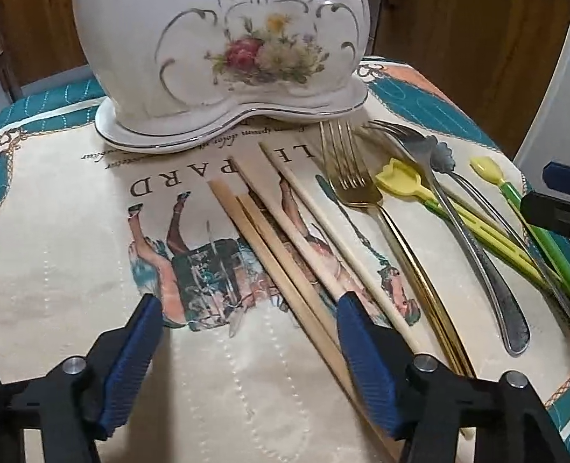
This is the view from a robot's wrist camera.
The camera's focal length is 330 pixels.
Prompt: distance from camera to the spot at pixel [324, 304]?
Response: 134mm or so.

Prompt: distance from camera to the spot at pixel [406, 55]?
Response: 548mm or so.

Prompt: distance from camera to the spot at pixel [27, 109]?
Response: 195mm or so.

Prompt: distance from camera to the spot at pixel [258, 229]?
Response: 156mm or so.

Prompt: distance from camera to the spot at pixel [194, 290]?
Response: 135mm or so.

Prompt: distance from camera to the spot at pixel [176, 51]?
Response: 128mm or so.

